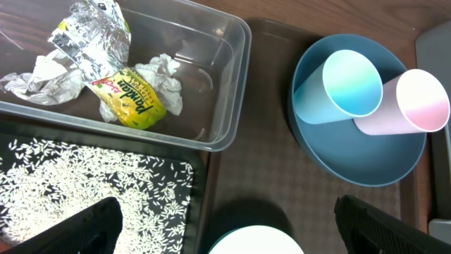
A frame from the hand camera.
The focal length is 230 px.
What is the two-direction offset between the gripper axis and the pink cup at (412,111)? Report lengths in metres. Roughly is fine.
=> 0.24 m to the right / 0.04 m down
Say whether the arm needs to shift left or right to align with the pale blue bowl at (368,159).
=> Right
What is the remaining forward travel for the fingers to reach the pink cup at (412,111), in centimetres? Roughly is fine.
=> 20 cm
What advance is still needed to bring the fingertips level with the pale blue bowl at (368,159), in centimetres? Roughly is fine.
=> 20 cm
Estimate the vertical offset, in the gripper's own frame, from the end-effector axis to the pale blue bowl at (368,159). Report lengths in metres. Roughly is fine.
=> 0.11 m down
